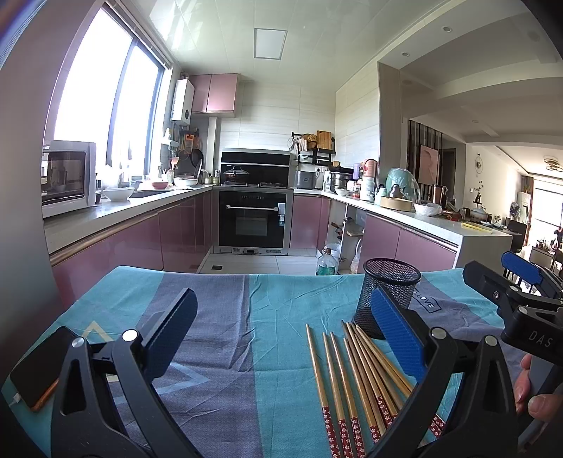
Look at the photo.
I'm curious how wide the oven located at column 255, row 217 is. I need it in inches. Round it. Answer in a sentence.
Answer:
For the oven located at column 255, row 217, the width is 32 inches.
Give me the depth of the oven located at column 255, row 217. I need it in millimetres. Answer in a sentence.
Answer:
The z-distance from the camera to the oven located at column 255, row 217 is 2388 millimetres.
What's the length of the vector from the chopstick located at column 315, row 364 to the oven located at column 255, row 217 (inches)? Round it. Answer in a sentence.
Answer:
Going straight from the chopstick located at column 315, row 364 to the oven located at column 255, row 217 covers 87 inches.
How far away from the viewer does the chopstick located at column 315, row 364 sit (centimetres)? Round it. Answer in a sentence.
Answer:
Relative to the camera, the chopstick located at column 315, row 364 sits at a depth of 21 centimetres.
